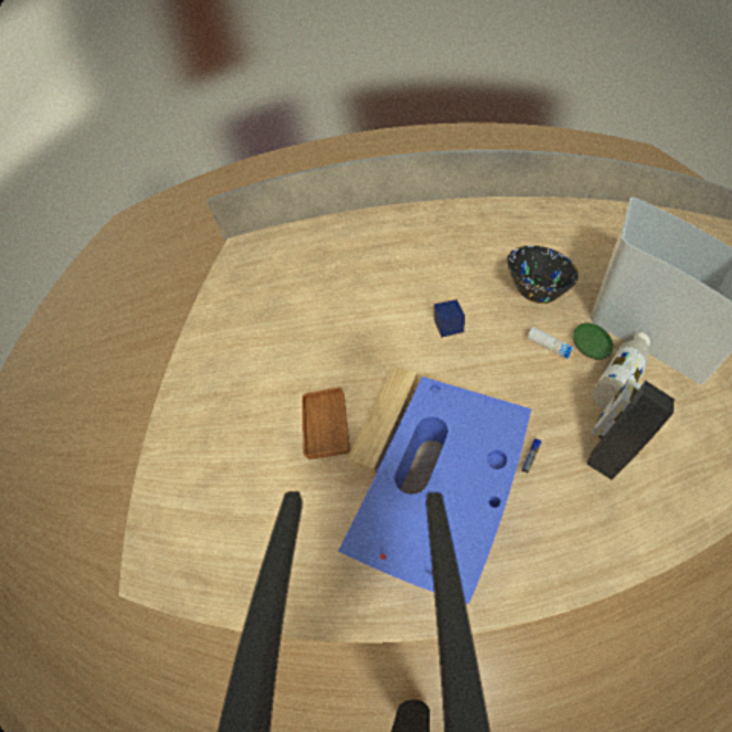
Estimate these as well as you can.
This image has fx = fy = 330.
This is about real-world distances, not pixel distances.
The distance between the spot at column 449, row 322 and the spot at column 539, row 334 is 13.6 centimetres.
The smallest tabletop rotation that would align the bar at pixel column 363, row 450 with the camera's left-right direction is 65 deg.
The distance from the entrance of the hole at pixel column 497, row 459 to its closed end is 1.2 centimetres.
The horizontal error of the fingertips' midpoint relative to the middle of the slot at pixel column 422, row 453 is 9.5 centimetres.
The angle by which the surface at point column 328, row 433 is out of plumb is 90 deg.
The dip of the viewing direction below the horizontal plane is 52 deg.
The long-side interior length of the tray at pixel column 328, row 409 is 8.9 centimetres.
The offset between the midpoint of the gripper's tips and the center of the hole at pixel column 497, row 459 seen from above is 12.4 centimetres.
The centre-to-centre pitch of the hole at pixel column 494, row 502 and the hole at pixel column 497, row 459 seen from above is 4.4 centimetres.
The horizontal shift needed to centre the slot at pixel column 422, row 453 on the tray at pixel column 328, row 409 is 14.4 centimetres.
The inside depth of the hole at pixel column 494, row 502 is 1.6 centimetres.
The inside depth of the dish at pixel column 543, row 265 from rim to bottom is 4.7 centimetres.
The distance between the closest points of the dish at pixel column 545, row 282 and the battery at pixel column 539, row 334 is 5.9 centimetres.
